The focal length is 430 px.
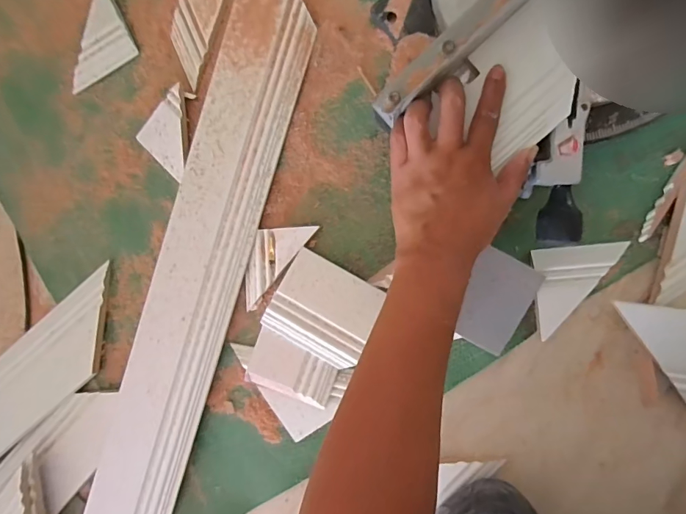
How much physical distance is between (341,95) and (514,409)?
1.326 feet

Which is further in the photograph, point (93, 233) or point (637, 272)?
point (93, 233)

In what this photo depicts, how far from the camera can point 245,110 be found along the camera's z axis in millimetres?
482

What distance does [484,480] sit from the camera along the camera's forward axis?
1.504 ft

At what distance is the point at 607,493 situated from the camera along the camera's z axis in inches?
18.53

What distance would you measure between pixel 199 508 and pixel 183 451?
0.076 m

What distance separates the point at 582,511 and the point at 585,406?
11.9 centimetres

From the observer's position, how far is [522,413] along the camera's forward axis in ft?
1.566

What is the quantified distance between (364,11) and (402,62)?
0.106 m

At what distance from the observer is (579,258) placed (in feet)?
1.520

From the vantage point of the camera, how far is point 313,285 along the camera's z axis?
1.561 ft

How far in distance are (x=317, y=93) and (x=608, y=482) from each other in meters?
0.543

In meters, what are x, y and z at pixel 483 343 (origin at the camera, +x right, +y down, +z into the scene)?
(0.148, 0.091, 0.447)

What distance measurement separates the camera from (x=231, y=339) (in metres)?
0.506

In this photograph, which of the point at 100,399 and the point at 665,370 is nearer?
the point at 665,370

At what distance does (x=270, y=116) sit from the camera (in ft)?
1.582

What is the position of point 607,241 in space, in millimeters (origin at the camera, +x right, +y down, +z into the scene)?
(286, -16, 462)

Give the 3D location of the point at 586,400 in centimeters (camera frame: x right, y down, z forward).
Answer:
(26.7, 15.8, 46.7)

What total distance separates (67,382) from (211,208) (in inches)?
11.02

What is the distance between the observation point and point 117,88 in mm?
518
